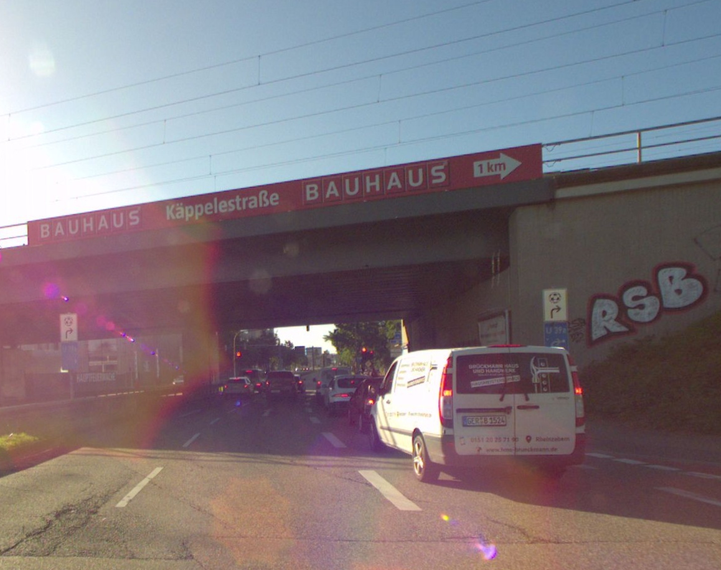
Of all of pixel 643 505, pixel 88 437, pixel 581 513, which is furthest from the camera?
pixel 88 437

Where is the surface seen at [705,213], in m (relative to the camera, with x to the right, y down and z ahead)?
(8.79, -1.68, 20.02)

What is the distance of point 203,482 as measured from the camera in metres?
7.64

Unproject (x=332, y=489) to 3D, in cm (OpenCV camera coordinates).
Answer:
(-37, 252, 749)

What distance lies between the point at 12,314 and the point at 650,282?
90.2 feet

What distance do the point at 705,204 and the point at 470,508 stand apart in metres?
15.9

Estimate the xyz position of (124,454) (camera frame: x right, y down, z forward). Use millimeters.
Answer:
(-4227, 2965, 10043)

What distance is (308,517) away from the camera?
599cm

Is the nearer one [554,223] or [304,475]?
[304,475]

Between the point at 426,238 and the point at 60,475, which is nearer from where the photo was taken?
the point at 60,475

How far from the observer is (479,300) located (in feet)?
84.3

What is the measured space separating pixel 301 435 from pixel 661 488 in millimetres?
7411

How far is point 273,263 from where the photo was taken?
901 inches

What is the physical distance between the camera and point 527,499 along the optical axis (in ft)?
23.9

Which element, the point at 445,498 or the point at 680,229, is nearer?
the point at 445,498

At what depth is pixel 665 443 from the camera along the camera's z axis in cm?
1220

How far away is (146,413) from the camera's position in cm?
2133

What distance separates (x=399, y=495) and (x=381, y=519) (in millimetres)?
1333

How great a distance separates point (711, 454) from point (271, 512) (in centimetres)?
790

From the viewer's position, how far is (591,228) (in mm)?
20209

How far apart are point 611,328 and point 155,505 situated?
16.5 m

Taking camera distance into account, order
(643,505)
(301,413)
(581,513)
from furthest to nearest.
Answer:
(301,413), (643,505), (581,513)

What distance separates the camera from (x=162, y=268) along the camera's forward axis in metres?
23.3
